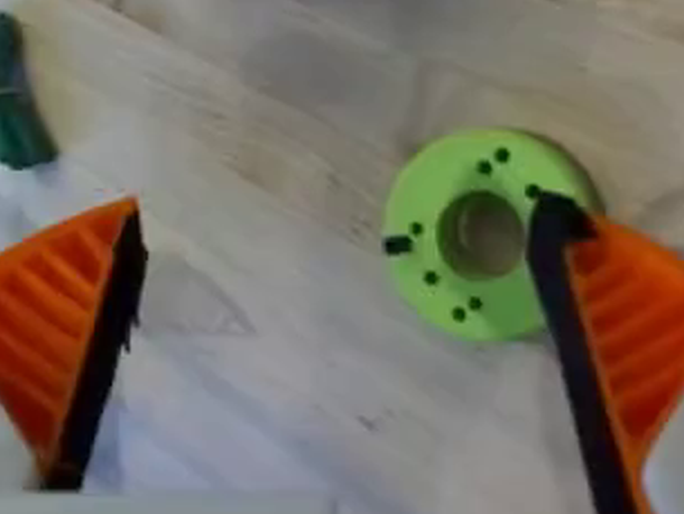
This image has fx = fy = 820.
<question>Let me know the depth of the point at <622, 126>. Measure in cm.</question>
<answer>32.4 cm</answer>
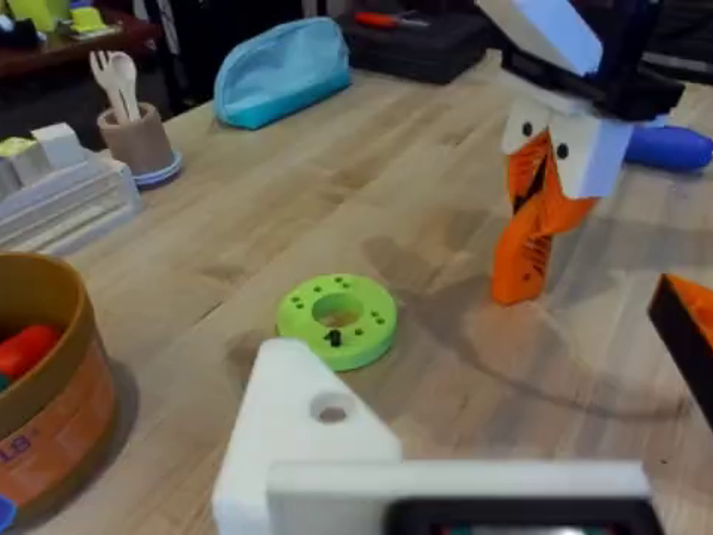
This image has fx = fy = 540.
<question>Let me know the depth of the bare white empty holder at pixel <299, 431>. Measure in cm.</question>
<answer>10.1 cm</answer>
